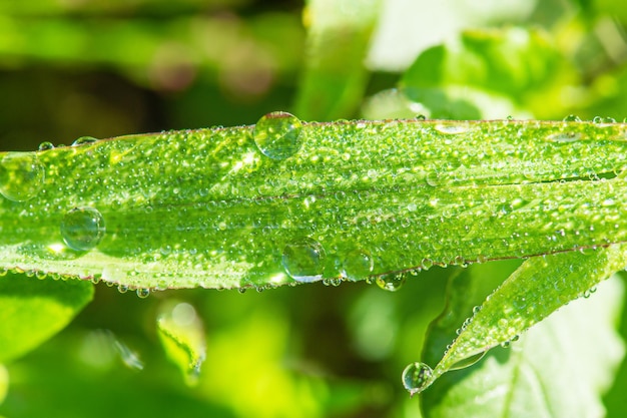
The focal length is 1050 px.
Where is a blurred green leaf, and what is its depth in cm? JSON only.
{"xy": [490, 73], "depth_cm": 8.4}
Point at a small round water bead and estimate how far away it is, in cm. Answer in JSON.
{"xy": [277, 134], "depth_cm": 6.8}
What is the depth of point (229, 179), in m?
0.067
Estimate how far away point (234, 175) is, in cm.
6.7
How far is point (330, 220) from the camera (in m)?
0.066
